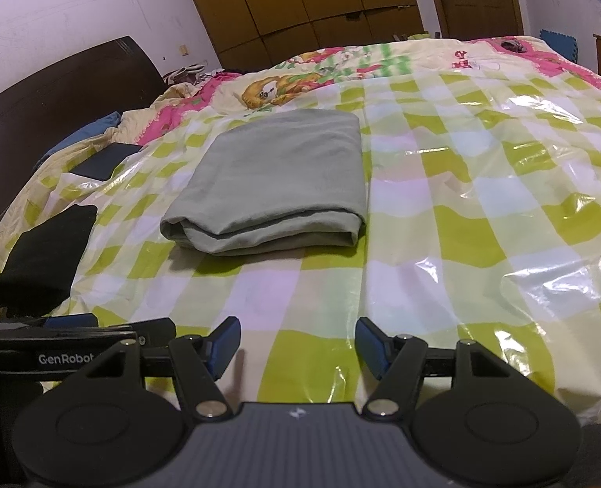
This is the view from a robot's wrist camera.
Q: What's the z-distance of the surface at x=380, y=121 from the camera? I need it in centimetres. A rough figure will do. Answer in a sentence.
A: The estimated depth of the surface at x=380, y=121 from the camera is 37 centimetres.
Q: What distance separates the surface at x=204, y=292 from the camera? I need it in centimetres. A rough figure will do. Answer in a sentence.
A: Along the camera's viewing axis, the surface at x=204, y=292 is 24 centimetres out.
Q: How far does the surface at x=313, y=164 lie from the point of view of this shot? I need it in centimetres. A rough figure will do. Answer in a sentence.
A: Along the camera's viewing axis, the surface at x=313, y=164 is 30 centimetres out.
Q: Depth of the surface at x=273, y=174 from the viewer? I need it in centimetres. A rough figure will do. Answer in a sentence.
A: Along the camera's viewing axis, the surface at x=273, y=174 is 31 centimetres out.
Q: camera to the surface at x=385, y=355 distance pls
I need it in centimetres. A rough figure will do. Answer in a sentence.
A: The camera's distance to the surface at x=385, y=355 comes out to 10 centimetres.
